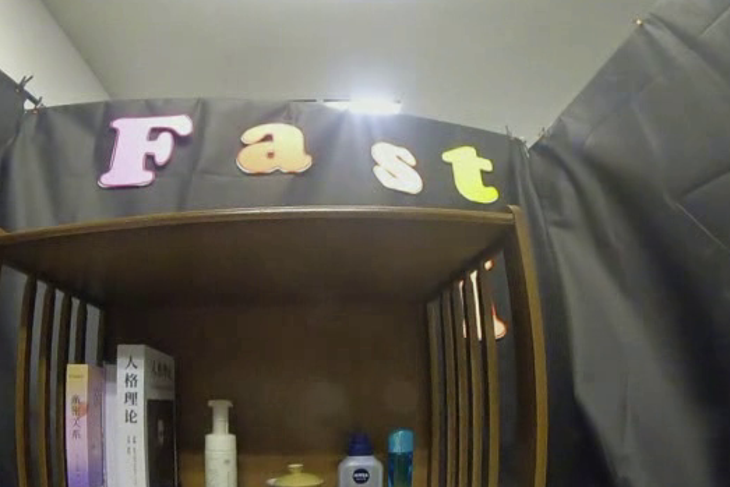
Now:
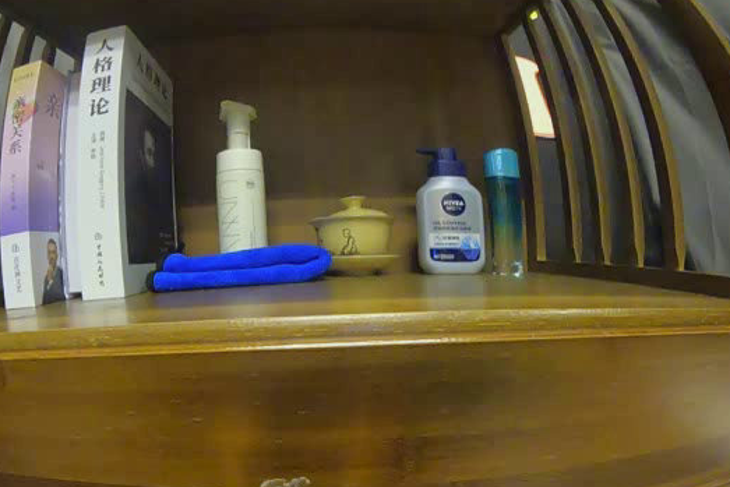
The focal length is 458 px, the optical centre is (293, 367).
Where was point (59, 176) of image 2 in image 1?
[103, 449]
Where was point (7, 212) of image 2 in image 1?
[74, 474]
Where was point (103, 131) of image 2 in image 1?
[135, 436]
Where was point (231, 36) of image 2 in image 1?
[219, 312]
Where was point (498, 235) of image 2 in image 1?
out of view
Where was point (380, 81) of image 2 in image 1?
[326, 360]
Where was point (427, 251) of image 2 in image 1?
out of view
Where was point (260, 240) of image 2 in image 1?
out of view
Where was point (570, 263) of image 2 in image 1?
out of view
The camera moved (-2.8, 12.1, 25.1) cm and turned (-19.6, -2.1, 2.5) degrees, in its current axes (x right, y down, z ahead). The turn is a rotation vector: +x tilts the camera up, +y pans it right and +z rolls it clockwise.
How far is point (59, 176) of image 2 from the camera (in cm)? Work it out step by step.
Same point in image 1: (103, 449)
Lens distortion: too large to triangulate
Depth by eye ≈ 30.6 cm
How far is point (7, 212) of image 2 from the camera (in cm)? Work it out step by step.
Same point in image 1: (74, 474)
Lens distortion: too large to triangulate
Depth by eye ≈ 27.6 cm
